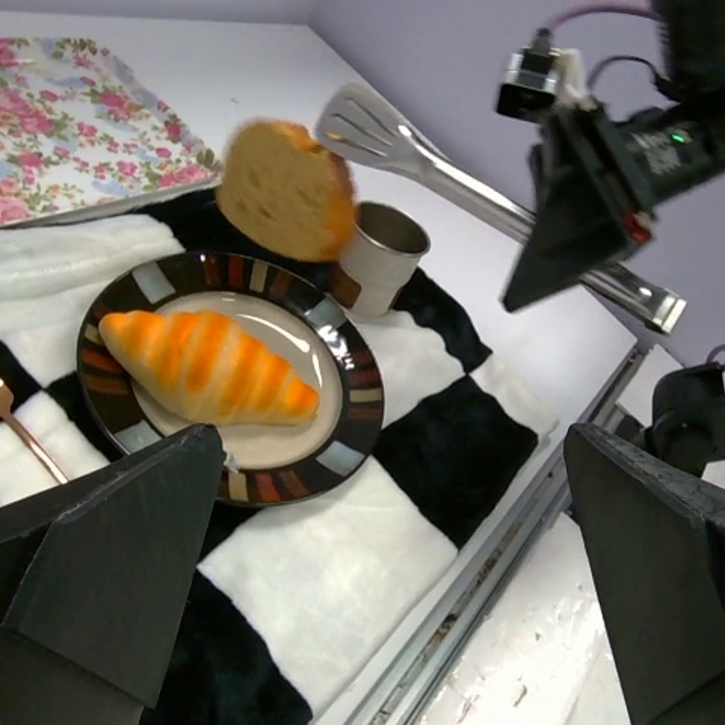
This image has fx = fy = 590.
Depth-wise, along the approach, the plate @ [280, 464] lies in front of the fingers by 129mm.
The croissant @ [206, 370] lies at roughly 380mm from the camera.
